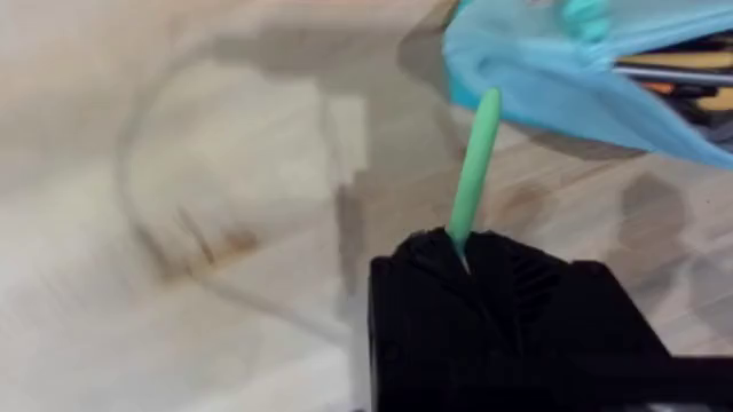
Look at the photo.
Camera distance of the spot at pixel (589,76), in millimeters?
205 millimeters
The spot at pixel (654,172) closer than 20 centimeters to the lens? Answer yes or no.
no
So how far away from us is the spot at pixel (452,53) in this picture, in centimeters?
24.9 centimeters
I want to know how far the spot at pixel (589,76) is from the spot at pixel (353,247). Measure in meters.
0.183 meters
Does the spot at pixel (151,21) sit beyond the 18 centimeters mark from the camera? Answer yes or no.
yes
